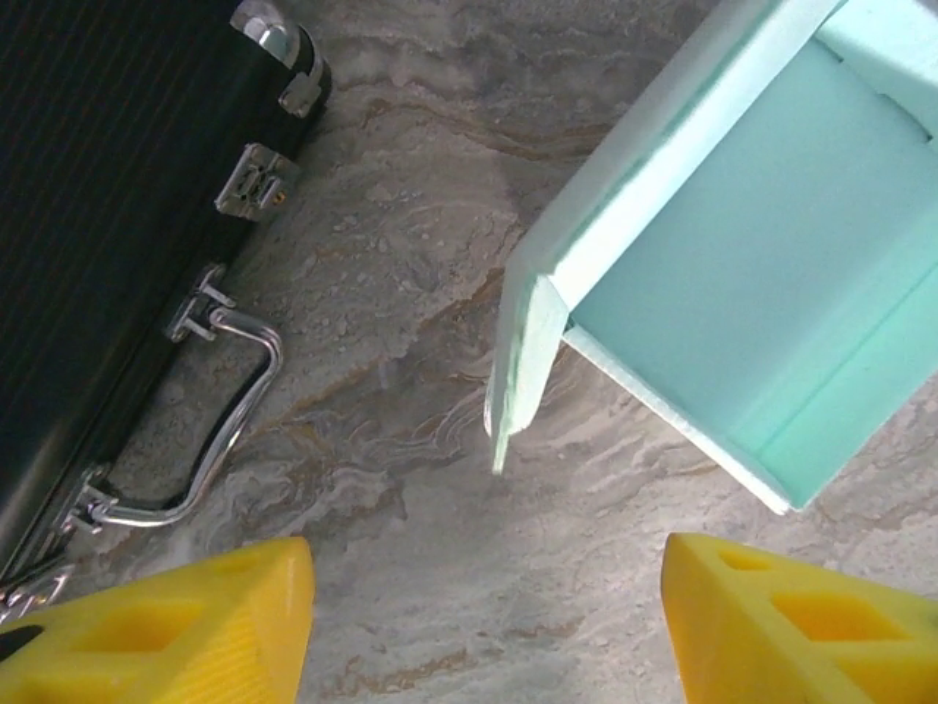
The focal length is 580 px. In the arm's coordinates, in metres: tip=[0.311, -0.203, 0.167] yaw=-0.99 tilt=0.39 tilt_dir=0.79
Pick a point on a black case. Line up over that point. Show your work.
Black case: pixel (135, 101)
Spot straight below the gripper: (514, 413)
Offset right in the image ~ -0.113 m
Offset up in the image ~ 0.108 m
Image right, in the arm's axes = (cos(yaw), sin(yaw)) = (cos(-0.99), sin(-0.99)) = (0.549, -0.836)
Image up, in the arm's axes = (-sin(yaw), cos(yaw)) = (0.836, 0.549)
Move = offset right * image right + offset up * image up = -0.113 * (0.549, -0.836) + 0.108 * (0.836, 0.549) = (0.028, 0.154) m
New position = tip + move = (0.311, -0.203) + (0.028, 0.154) = (0.339, -0.049) m
Distance to move = sqrt(0.028**2 + 0.154**2) = 0.157 m
Lined up to begin with (within 0.02 m)? 0.157 >= 0.02, so no
